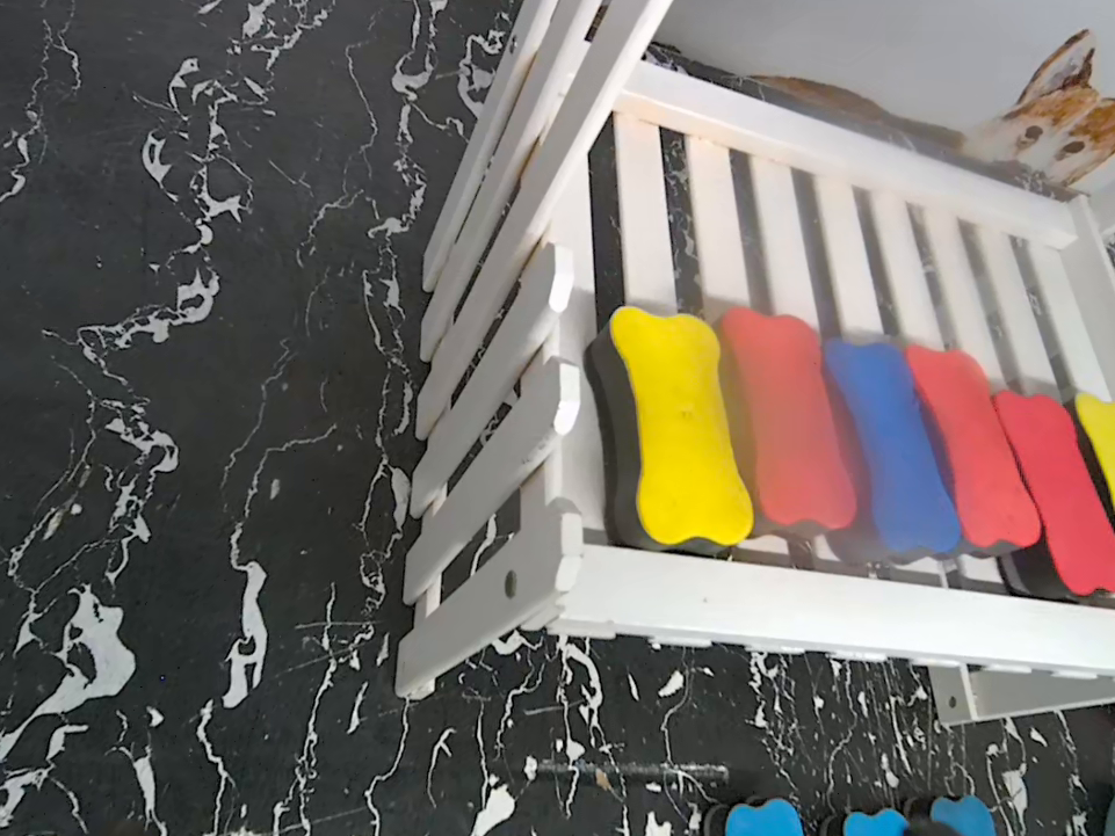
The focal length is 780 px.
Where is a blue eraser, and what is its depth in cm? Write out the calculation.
Position in the image: (911, 506)
Endpoints: (888, 343), (898, 559)
Size in the image = √((898 - 888)² + (559 - 343)²) = 216 px
Real size ≈ 7.2 cm
Distance = focal length · real size / size in the image = 780 · 7.2 / 216 = 26.0 cm
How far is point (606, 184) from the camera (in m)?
0.292
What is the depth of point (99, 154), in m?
0.367
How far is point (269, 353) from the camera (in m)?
0.356
